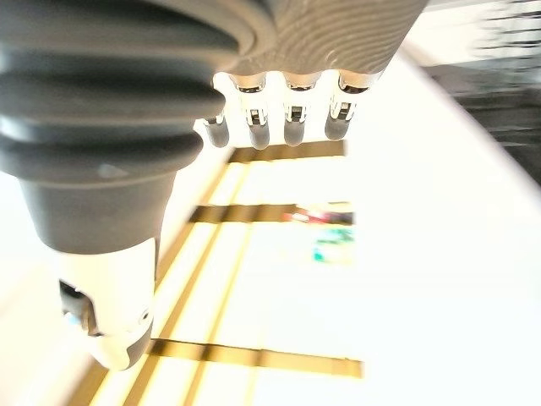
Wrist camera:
- What's the range from the camera to the surface at (x=461, y=316) (inches)?
- That's 6.7 inches.
- Where along the depth axis is the surface at (x=193, y=136), counting from the camera (inches)?
- About 2.5 inches from the camera.
- Of the two, the surface at (x=500, y=261) and the surface at (x=131, y=299), which is closest to the camera?
- The surface at (x=131, y=299) is nearer the lens.
- More than 6 inches between the camera and the surface at (x=391, y=38)? (Y/N)
- N
